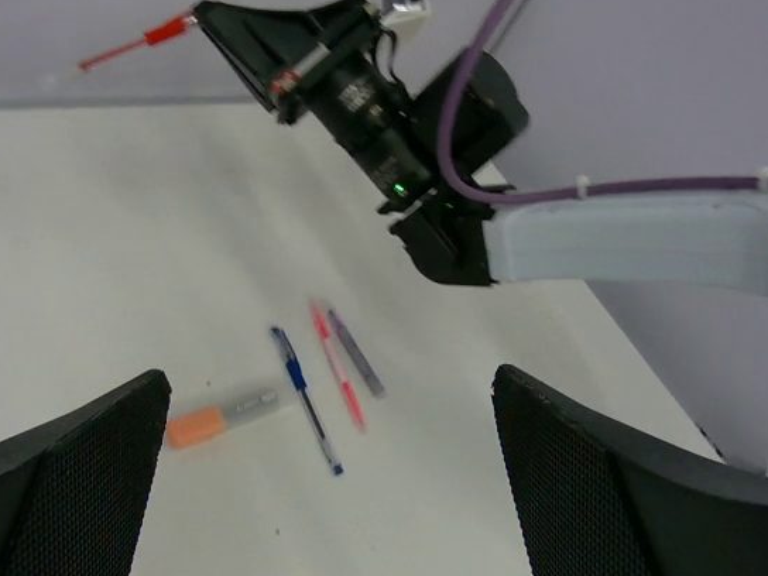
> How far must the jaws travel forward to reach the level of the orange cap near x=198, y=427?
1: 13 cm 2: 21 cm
1
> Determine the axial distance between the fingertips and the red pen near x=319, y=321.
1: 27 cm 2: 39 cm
1
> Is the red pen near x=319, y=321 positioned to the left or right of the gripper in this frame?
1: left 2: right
1
